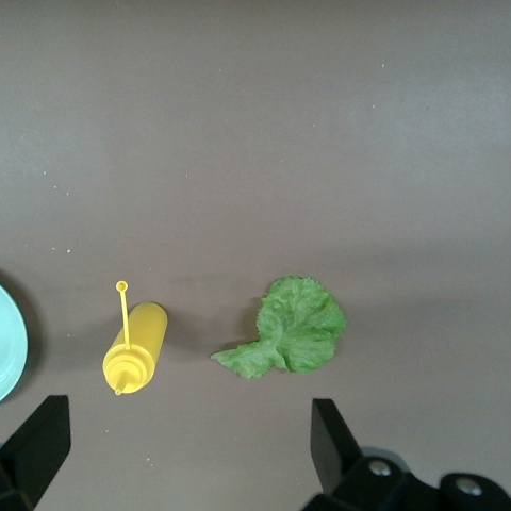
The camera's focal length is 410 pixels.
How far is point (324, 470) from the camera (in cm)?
12.9
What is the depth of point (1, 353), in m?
0.511
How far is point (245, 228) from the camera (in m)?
0.500
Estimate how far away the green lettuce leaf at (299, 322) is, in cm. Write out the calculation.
Real size ≈ 14.3 cm
Edge pixels: (254, 377), (327, 290)
Size in pixels = √((327 − 254)² + (377 − 290)²) = 114 px
Distance from the camera = focal length × real size / size in pixels = 410 × 14.3 / 114 = 51.4 cm
